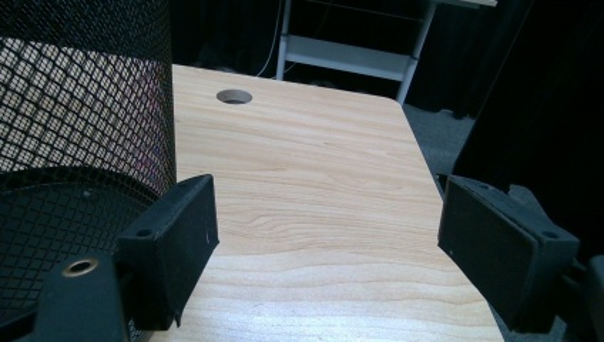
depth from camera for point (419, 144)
170.6 cm
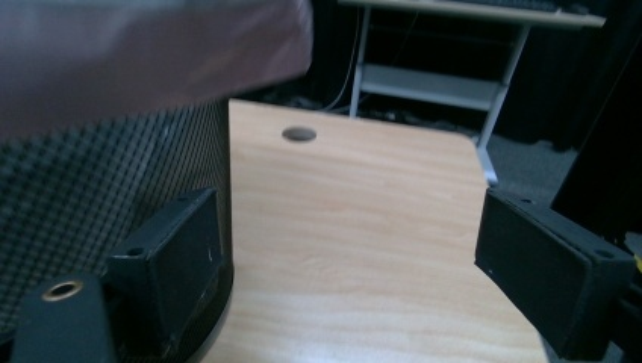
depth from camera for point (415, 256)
29.0 cm
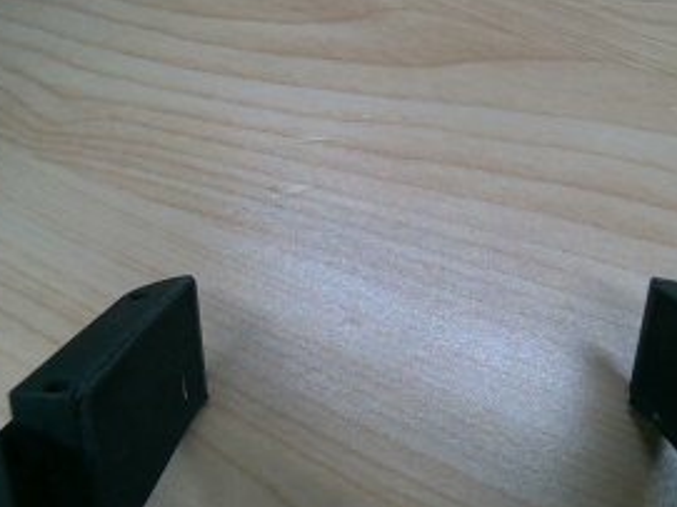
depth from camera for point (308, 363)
10.3 cm
